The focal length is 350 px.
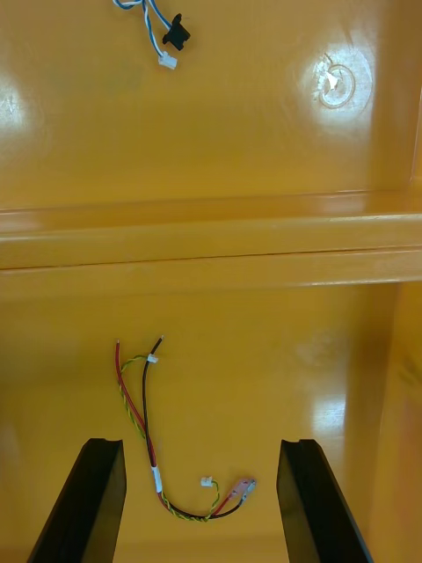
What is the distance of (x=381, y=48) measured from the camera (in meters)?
0.18

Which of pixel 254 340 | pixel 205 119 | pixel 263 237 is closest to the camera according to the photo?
pixel 263 237

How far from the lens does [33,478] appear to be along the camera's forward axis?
0.842ft

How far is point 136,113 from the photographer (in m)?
0.18

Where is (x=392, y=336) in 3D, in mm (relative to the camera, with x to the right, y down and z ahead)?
(126, 37, 229)

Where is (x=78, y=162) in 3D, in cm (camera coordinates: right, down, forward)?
(-6.9, -6.6, 19.2)

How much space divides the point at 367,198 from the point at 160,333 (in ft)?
0.48

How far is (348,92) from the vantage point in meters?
0.19

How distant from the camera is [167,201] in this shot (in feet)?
0.66

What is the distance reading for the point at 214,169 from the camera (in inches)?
7.69

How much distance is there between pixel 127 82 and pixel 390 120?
145mm

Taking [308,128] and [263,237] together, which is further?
[308,128]

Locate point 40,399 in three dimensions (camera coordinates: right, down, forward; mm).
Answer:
(-113, 82, 237)

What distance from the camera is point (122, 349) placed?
22.8 centimetres

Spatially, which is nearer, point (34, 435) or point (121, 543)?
point (34, 435)

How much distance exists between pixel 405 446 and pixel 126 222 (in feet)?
0.75

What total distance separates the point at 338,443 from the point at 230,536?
118mm

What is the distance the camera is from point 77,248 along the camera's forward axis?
0.469 feet

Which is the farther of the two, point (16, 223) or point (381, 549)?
point (381, 549)

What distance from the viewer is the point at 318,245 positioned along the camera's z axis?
0.477 ft

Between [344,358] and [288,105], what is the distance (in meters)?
0.16

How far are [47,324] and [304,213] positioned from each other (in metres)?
0.17

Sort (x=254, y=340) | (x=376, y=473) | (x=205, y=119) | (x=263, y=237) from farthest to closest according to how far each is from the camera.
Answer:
(x=376, y=473)
(x=254, y=340)
(x=205, y=119)
(x=263, y=237)
